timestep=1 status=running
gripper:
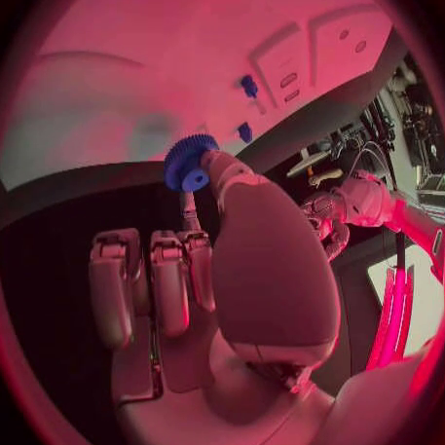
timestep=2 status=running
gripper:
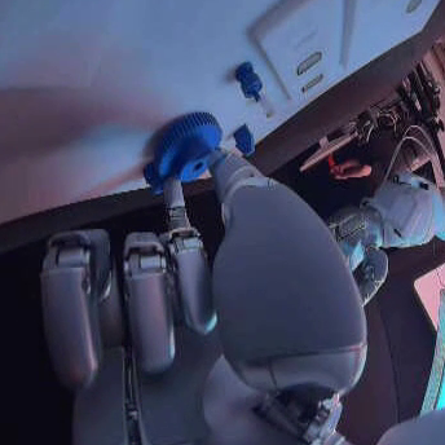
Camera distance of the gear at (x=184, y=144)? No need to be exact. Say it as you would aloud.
twelve centimetres
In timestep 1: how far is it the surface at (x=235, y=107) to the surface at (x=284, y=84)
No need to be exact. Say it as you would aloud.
seven centimetres
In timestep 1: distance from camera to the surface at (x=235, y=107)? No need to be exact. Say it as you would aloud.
fourteen centimetres
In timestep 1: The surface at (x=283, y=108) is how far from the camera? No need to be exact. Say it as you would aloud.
seventeen centimetres
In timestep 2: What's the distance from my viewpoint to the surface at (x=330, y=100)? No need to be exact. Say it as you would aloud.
twenty-two centimetres
